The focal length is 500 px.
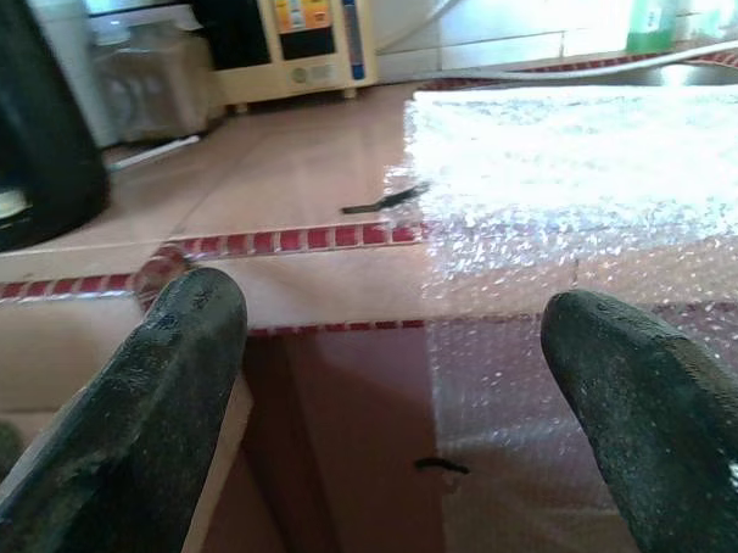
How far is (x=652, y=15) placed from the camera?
684 millimetres

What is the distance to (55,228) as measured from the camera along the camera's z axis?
389 mm

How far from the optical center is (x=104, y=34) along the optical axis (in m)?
0.534

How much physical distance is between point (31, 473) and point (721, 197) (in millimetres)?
343

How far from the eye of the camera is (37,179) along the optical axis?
371 mm

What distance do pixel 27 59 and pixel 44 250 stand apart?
145mm

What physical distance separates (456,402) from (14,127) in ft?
1.319

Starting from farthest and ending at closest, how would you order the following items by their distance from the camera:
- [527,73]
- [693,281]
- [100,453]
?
1. [527,73]
2. [693,281]
3. [100,453]

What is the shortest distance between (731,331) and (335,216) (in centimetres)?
28.6

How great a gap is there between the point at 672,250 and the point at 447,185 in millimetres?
140

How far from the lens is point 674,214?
0.283 meters

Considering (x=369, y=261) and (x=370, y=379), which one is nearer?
(x=369, y=261)

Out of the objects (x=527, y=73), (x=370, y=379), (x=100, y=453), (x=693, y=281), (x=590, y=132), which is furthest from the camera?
(x=527, y=73)

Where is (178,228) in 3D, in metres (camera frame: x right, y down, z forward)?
(-0.150, -0.038, 0.380)

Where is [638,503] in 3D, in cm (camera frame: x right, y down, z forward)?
(4.0, 3.4, 7.1)

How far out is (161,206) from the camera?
42.4 cm

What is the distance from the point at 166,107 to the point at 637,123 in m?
0.490

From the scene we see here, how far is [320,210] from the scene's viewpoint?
375 millimetres

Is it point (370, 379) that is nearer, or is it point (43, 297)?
point (43, 297)

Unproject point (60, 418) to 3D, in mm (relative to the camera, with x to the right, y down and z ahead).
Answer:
(-38, 18, 59)

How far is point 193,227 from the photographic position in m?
0.379

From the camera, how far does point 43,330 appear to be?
1.100 feet

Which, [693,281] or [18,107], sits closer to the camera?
[693,281]
